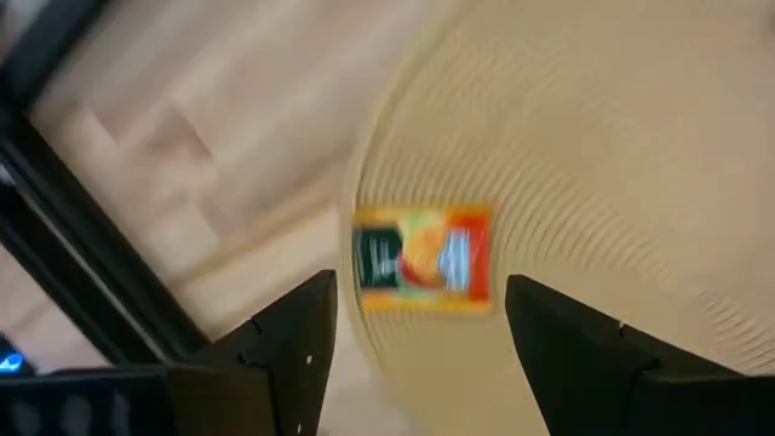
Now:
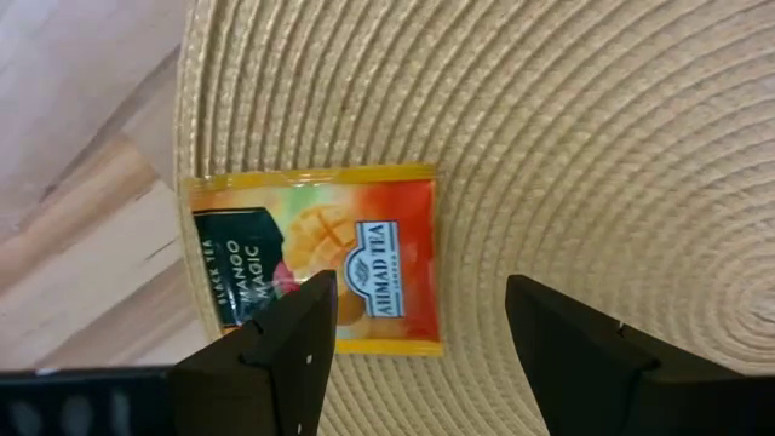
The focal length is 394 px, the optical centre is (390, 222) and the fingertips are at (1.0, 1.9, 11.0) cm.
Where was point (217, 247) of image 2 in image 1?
[364, 248]
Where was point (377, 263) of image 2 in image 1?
[455, 258]
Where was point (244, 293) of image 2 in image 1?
[375, 275]
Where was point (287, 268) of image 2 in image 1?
[404, 260]
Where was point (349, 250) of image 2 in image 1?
[439, 250]
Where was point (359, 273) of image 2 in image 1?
[445, 263]
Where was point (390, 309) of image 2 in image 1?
[460, 286]
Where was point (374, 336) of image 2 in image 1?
[449, 302]
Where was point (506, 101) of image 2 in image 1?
[530, 170]
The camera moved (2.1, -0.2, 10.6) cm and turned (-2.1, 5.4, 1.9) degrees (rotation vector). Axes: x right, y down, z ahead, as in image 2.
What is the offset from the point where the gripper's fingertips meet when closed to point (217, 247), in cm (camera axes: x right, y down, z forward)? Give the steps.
Match in image 1: (364, 248)
Lens distortion: small
Corrected for the turn = (364, 248) rotated by (2.1, -5.4, -1.9) degrees = (327, 235)
Shift in x = 327 - 217 = 110 px
Pixels from centre = 327 - 390 = -63 px
Depth = (focal length × move right - pixels from centre × move ahead) / shift = (394 × 2.1 - (-63) × 10.6) / 110 = (827.4 - (-667.8)) / 110 = 1495.2 / 110 = 13.6 cm
Right of the camera = (x - centre x) × depth / focal length = (217 - 390) × 13.6 / 394 = -6.0 cm
Down from the camera = (y - centre y) × depth / focal length = (247 - 222) × 13.6 / 394 = 0.9 cm
From the fingertips = (right, down, depth) - fingertips = (-6.0, 0.9, 13.6) - (1.0, 1.9, 11.0) = (-7.0, -1.0, 2.6) cm
Between the fingers? no
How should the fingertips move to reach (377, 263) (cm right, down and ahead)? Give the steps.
Match in image 1: (455, 258)
Lens distortion: small
Corrected for the turn = (455, 258) rotated by (2.1, -5.4, -1.9) degrees = (418, 242)
Shift in x = 418 - 377 = 41 px
Pixels from centre = 418 - 390 = 28 px
Depth = (focal length × move right - pixels from centre × move ahead) / shift = (394 × 2.1 - 28 × 10.6) / 41 = (827.4 - 296.8) / 41 = 530.6 / 41 = 12.9 cm
Right of the camera = (x - centre x) × depth / focal length = (377 - 390) × 12.9 / 394 = -0.4 cm
Down from the camera = (y - centre y) × depth / focal length = (263 - 222) × 12.9 / 394 = 1.3 cm
From the fingertips = (right, down, depth) - fingertips = (-0.4, 1.3, 12.9) - (1.0, 1.9, 11.0) = (-1.4, -0.6, 1.9) cm
Between the fingers? no
